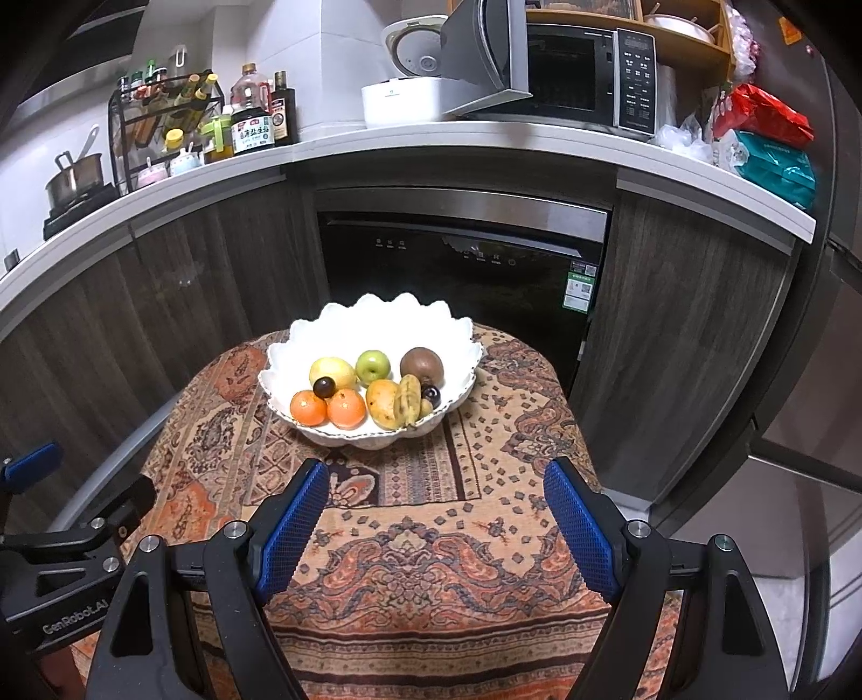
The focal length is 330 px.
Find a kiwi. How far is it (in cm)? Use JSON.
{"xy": [420, 363], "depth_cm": 41.2}
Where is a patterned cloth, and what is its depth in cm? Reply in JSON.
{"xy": [438, 577], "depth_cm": 25.4}
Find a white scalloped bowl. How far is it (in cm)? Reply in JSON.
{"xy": [393, 327], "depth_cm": 51.2}
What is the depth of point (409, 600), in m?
0.235
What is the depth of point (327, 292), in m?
0.794
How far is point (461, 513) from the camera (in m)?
0.305
